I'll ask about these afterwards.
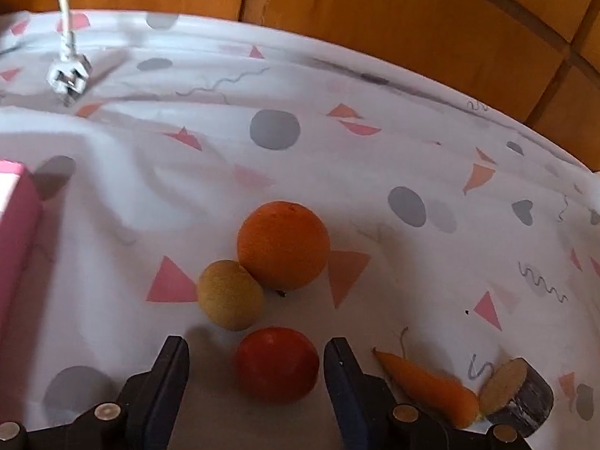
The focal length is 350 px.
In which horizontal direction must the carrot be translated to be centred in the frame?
left

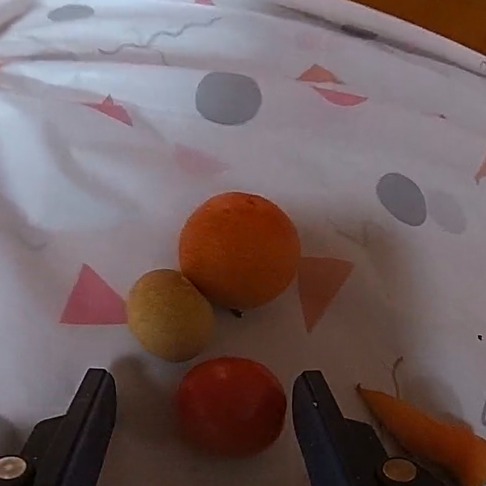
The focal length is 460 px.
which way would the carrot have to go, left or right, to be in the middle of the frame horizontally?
left

